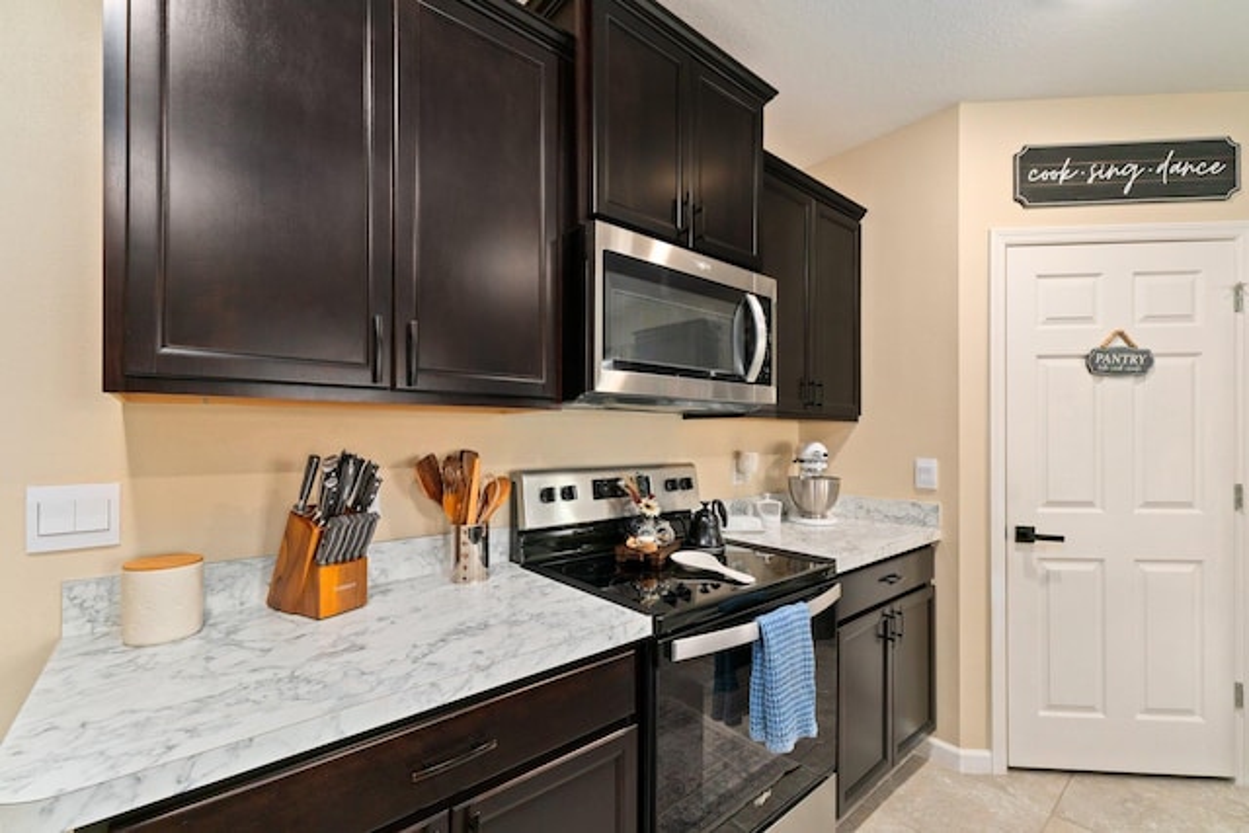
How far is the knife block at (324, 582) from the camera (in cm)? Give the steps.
Edges: (309, 517), (309, 618)
Real size: about 22.0 cm
Apparent size = 618 - 517 = 101 px
Focal length: about 570 px
Depth = focal length * real size / apparent size = 570 * 22.0 / 101 = 124.2 cm
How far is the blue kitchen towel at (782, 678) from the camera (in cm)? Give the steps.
Edges: (783, 606), (782, 754)
Real size: about 38.8 cm
Apparent size = sqrt((783 - 782)^2 + (754 - 606)^2) = 148 px
Depth = focal length * real size / apparent size = 570 * 38.8 / 148 = 149.4 cm
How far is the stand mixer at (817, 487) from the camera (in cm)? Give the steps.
Edges: (817, 441), (809, 522)
Real size: about 35.7 cm
Apparent size = sqrt((817 - 809)^2 + (522 - 441)^2) = 81 px
Depth = focal length * real size / apparent size = 570 * 35.7 / 81 = 251.2 cm
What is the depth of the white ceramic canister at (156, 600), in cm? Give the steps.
Edges: (162, 553), (162, 644)
Real size: about 17.3 cm
Apparent size = 644 - 553 = 91 px
Depth = focal length * real size / apparent size = 570 * 17.3 / 91 = 108.4 cm
